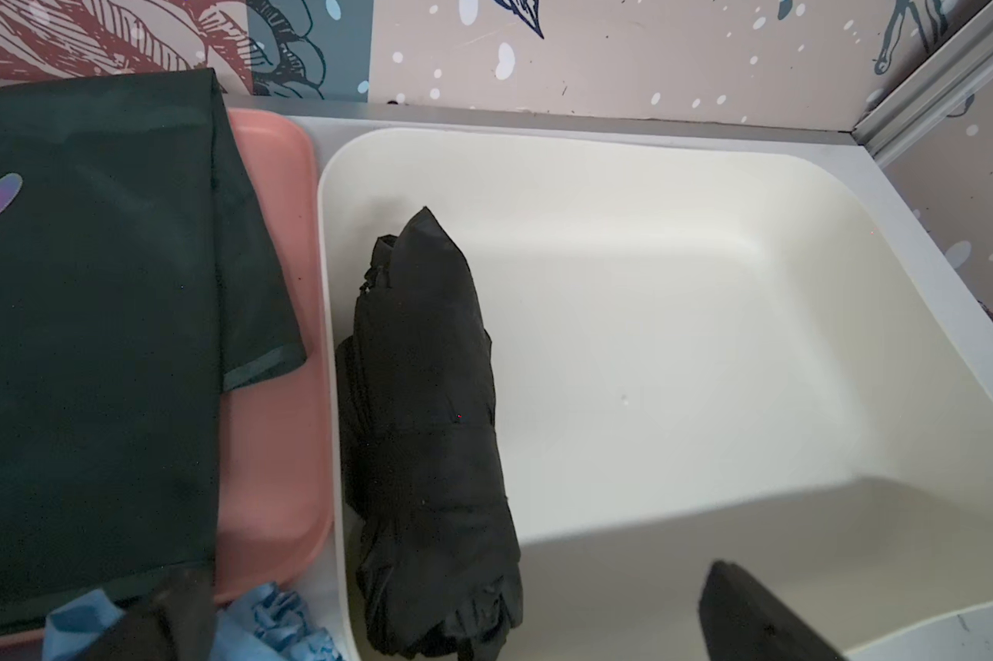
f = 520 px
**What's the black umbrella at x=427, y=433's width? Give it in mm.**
around 69 mm

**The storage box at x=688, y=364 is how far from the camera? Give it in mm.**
around 343 mm

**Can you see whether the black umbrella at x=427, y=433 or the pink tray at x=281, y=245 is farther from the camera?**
the pink tray

